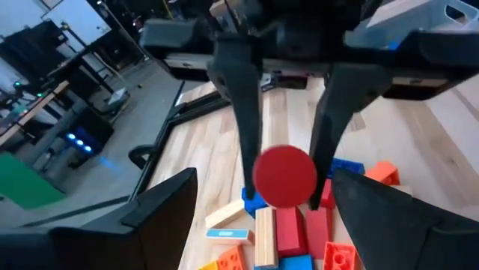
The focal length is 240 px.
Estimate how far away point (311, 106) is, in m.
0.493
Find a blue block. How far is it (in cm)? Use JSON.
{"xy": [253, 206], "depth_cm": 35.5}
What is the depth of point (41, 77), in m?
3.482
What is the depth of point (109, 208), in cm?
223.1
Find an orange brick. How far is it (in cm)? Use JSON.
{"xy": [385, 173], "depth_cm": 29.2}
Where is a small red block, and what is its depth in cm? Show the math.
Position in the image: (292, 243)
Edges: (276, 233), (304, 230)
Span in the image = √((304 - 276)² + (233 - 230)²) = 28 px
Actual span ≈ 3.6 cm
Depth = focal length × actual span / span in the image = 240 × 3.6 / 28 = 30.9 cm
